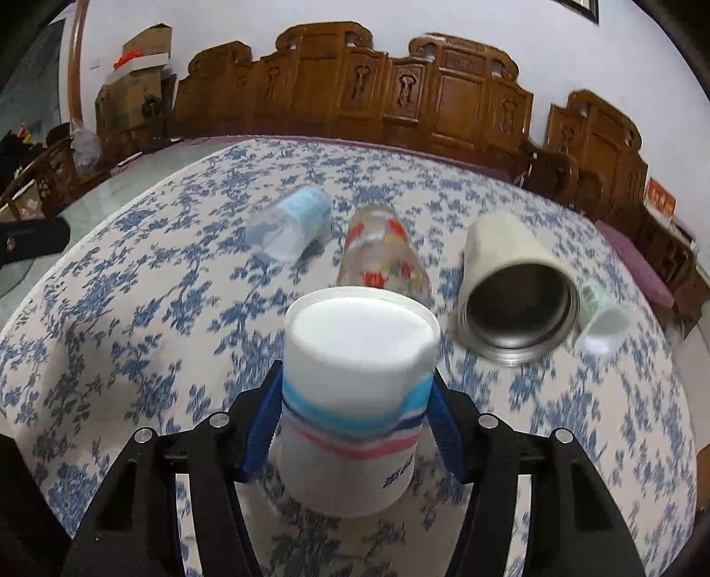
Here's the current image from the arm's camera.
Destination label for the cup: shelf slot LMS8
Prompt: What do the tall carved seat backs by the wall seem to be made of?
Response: They seem to be made of brown wood.

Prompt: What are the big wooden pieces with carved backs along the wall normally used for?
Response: Sitting on

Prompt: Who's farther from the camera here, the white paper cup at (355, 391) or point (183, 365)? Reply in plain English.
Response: Point (183, 365).

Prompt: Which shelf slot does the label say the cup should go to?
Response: The label says it should go to shelf slot LMS8.

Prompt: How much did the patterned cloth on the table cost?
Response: I can't tell its price from the photo.

